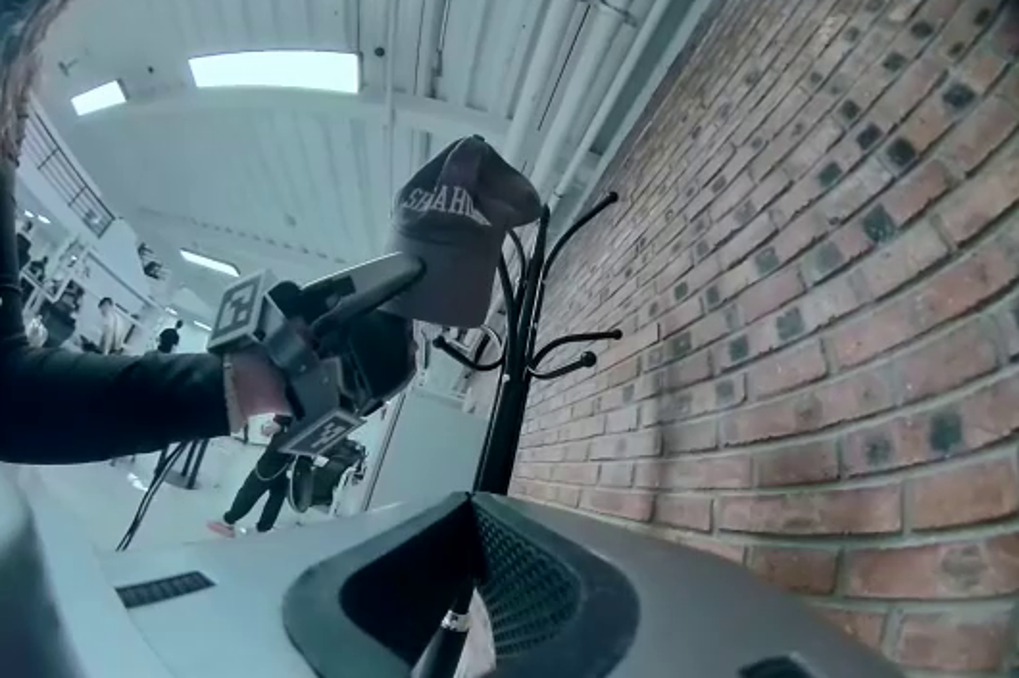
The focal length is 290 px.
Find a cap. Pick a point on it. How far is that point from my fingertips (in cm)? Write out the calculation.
Where the fingertips would meet: at (454, 478), depth ≈ 10.7 cm
Cap: at (456, 225), depth ≈ 25.2 cm
Ahead = object depth − fingertip depth = 25.2 − 10.7 = 14.5 cm
Right of the fingertips ≈ -0.7 cm
Down from the fingertips ≈ -15.9 cm
Straight-line distance = √(ahead² + right² + down²) = √(14.5² + (-0.7)² + (-15.9)²) = 21.5 cm
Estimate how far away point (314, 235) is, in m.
2.859
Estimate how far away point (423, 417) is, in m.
1.448
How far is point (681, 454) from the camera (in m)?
0.400
